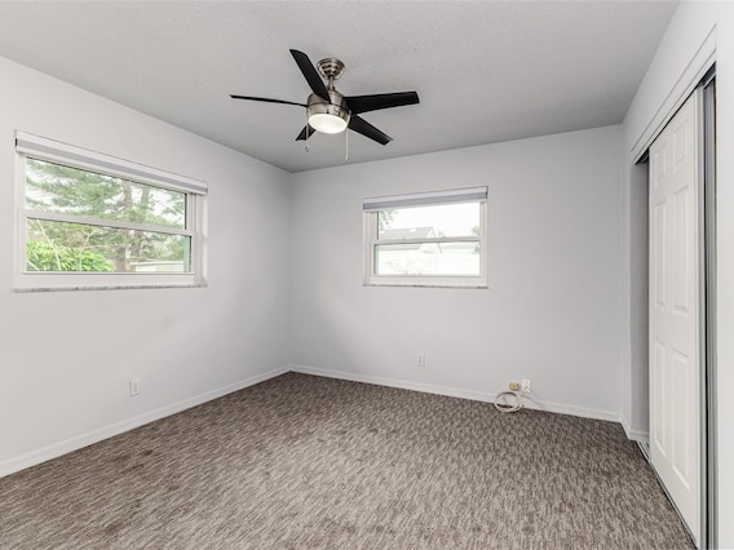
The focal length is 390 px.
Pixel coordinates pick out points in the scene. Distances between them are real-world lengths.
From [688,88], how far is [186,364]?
390 centimetres

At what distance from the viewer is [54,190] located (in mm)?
2675

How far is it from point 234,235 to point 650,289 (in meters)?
3.58

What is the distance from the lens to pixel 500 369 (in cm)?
363

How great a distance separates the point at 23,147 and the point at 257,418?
2.49m

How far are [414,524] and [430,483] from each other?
1.31 ft

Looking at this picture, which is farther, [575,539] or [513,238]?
[513,238]

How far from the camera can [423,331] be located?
4006mm

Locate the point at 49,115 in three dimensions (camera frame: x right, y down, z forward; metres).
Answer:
(-2.08, -1.05, 2.55)

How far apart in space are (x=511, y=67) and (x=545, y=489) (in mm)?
2497

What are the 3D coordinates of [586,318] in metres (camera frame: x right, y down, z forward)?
(1.90, 0.37, 3.32)

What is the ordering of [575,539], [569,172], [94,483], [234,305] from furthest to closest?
[234,305] → [569,172] → [94,483] → [575,539]

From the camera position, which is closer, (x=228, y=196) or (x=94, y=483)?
(x=94, y=483)

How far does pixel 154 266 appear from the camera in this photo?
3328 millimetres

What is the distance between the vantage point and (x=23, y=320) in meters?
2.43

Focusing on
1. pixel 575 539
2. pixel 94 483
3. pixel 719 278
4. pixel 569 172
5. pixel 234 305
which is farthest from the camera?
pixel 234 305

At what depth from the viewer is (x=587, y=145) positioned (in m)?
3.30

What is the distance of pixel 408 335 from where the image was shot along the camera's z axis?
4078 mm

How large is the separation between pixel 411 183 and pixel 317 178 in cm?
123

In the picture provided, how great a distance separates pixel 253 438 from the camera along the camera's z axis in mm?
2877

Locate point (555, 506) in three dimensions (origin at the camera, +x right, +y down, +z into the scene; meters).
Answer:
(0.99, 1.22, 2.01)

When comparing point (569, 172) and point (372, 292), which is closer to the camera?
point (569, 172)

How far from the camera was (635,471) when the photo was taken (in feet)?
7.67
